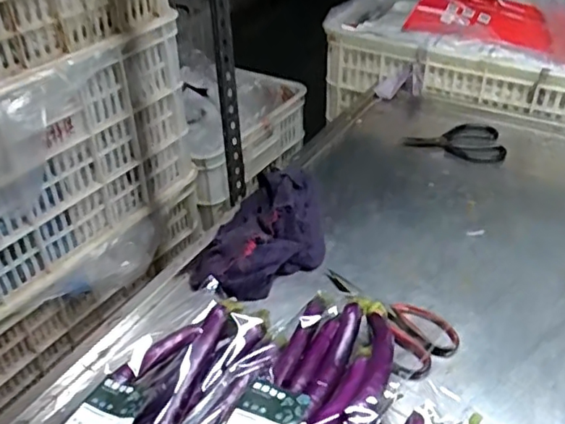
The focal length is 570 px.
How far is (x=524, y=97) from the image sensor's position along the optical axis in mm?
1111

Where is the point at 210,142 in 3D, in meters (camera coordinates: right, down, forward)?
(-0.191, -0.184, 1.510)

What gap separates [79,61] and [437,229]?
0.58 metres

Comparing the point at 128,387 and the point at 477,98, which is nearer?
the point at 128,387

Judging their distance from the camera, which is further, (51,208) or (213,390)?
(51,208)

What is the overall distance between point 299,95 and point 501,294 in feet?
2.95

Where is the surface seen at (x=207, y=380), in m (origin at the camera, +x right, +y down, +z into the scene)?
(-0.079, 0.179, 0.605)

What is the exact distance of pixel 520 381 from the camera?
2.104 feet

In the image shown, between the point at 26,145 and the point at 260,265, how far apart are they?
1.180ft

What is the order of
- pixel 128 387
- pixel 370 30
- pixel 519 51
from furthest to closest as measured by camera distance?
1. pixel 370 30
2. pixel 519 51
3. pixel 128 387

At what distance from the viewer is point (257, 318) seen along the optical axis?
2.161ft

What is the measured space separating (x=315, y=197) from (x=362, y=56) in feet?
1.67

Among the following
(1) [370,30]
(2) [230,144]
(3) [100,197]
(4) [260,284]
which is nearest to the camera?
(4) [260,284]

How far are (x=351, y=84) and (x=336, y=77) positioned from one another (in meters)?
0.04

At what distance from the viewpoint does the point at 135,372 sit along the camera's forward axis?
24.05 inches

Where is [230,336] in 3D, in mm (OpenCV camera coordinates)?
(-59, 141, 650)

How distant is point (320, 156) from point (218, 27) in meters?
0.36

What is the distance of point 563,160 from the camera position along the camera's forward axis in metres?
1.06

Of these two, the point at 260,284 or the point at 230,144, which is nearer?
the point at 260,284

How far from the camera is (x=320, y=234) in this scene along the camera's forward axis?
0.85m

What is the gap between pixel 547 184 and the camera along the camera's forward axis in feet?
3.38

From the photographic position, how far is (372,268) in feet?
2.65

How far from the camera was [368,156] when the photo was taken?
1063 mm
